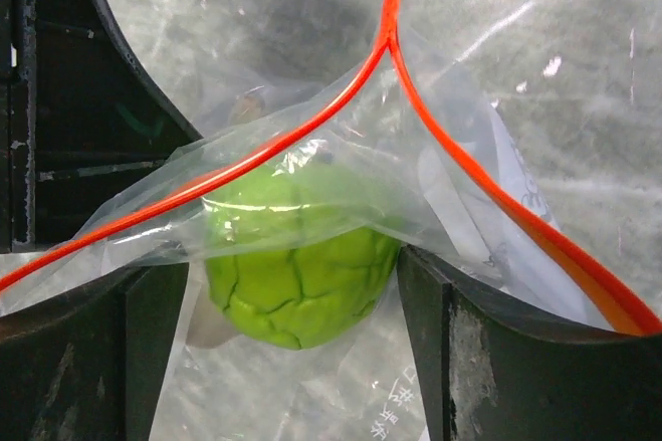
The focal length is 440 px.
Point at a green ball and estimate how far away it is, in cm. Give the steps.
Position in the image: (292, 294)
Edges: (250, 173), (341, 333)
Apparent size = sqrt((341 - 250)**2 + (333 - 173)**2) = 184 px
Physical size ~ 5.9 cm
Depth = focal length * physical size / apparent size = 440 * 5.9 / 184 = 14.1 cm
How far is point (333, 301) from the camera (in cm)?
13.3
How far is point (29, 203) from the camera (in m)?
0.115
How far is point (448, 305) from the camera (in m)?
0.096
